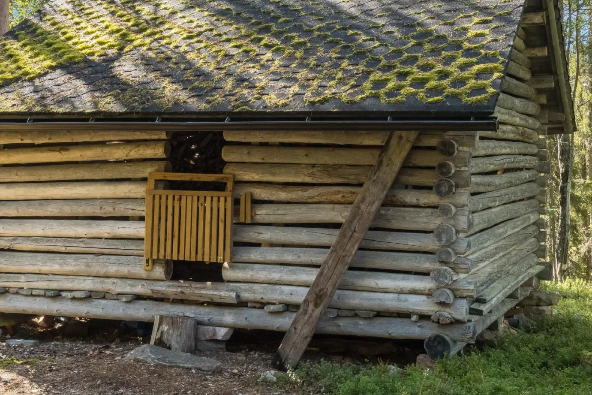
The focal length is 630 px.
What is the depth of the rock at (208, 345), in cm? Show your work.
Edges: (195, 345), (225, 345)
Actual size ≈ 37.0 cm
Size in pixels = 225 − 195 = 30 px
Depth = focal length × actual size / size in pixels = 630 × 37.0 / 30 = 777.0 cm
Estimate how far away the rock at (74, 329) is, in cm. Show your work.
Edges: (62, 328), (88, 328)
Actual size ≈ 35.4 cm
Size in pixels = 88 − 62 = 26 px
Depth = focal length × actual size / size in pixels = 630 × 35.4 / 26 = 857.8 cm
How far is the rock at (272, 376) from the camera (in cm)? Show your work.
Edges: (257, 379), (288, 379)
Actual size ≈ 32.1 cm
Size in pixels = 288 − 257 = 31 px
Depth = focal length × actual size / size in pixels = 630 × 32.1 / 31 = 652.4 cm
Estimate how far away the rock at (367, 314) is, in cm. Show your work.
Edges: (354, 312), (377, 313)
Actual size ≈ 25.7 cm
Size in pixels = √((377 − 354)² + (313 − 312)²) = 23 px
Depth = focal length × actual size / size in pixels = 630 × 25.7 / 23 = 704.0 cm
